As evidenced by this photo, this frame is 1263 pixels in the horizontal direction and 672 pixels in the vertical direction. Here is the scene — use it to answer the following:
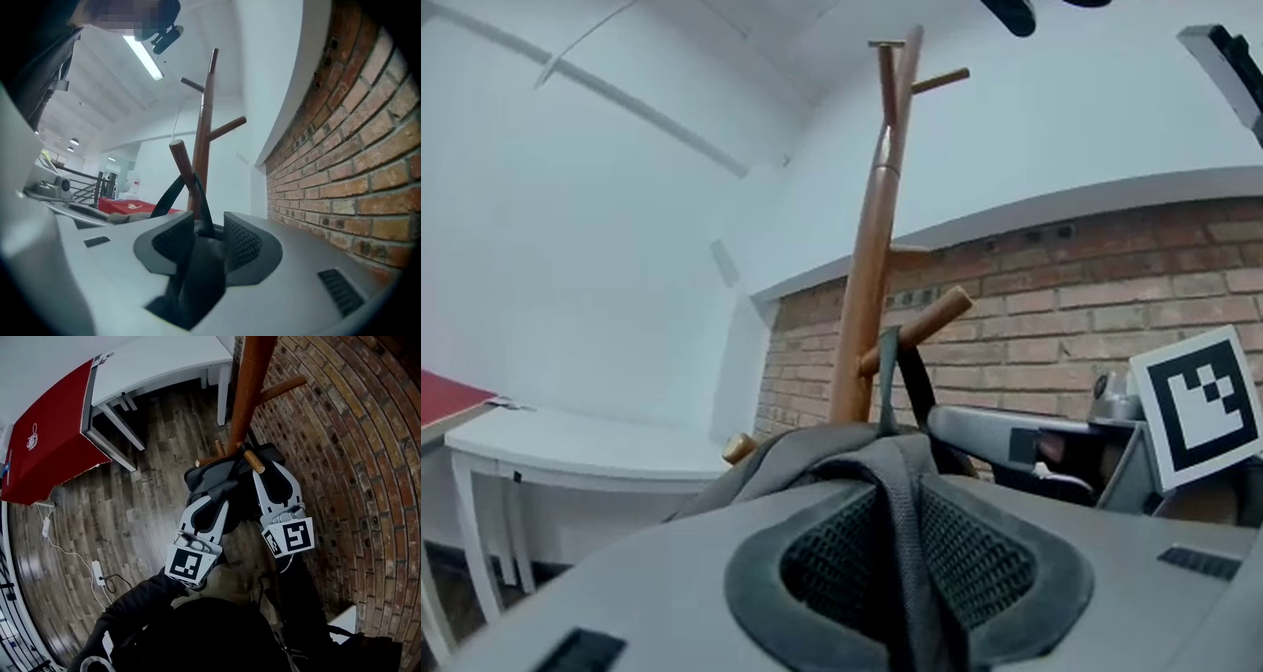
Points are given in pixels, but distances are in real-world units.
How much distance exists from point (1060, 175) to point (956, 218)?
0.799 feet

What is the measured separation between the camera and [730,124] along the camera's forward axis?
134.6 cm

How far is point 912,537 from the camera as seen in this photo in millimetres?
89

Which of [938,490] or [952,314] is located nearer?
[938,490]

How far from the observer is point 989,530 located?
0.058m

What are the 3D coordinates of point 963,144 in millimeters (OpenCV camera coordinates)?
(304, -529, 611)

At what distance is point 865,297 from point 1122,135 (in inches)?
25.87

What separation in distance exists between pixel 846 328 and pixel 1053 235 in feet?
1.989

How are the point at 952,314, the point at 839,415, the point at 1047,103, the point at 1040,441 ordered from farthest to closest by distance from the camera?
1. the point at 1047,103
2. the point at 839,415
3. the point at 952,314
4. the point at 1040,441

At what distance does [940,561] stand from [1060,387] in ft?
1.721

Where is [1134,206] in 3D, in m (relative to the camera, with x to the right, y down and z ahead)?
(0.580, -0.282, 0.336)

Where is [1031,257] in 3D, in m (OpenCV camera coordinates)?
(0.439, -0.192, 0.534)

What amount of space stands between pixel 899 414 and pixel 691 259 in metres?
1.146

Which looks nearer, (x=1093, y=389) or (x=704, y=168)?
(x=1093, y=389)

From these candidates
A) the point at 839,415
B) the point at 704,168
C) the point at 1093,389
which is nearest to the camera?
the point at 839,415

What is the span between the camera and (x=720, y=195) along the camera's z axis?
1.330 metres

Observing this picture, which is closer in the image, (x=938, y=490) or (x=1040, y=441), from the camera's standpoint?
(x=938, y=490)

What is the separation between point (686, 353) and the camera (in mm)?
1166

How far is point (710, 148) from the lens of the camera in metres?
1.287

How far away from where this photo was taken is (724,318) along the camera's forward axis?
4.206 feet

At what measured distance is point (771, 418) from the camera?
1.159m

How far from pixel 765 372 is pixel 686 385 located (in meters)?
0.354

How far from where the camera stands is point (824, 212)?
101.7 cm
